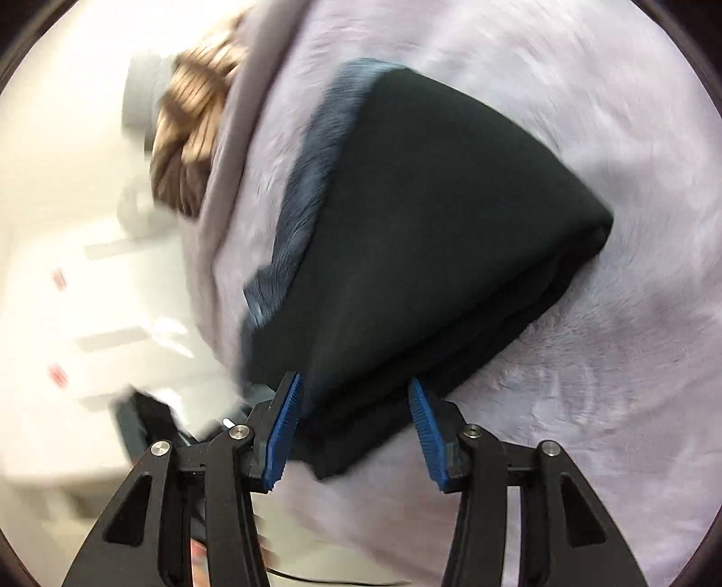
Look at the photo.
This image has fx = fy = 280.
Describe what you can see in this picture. A black folded garment with a bluish-grey band lies on a pale lavender-grey fabric in front of your open gripper, with a brown patterned cloth and blurry white furniture in the background.
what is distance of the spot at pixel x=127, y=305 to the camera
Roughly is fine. Looks like 134 centimetres.
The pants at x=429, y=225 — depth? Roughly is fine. 10 centimetres or so.
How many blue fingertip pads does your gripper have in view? Two blue pads.
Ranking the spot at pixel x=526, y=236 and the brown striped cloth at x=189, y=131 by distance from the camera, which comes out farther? I think the brown striped cloth at x=189, y=131.
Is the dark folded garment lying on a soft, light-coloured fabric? Yes, it is lying on a soft, pale lavender-grey fabric.
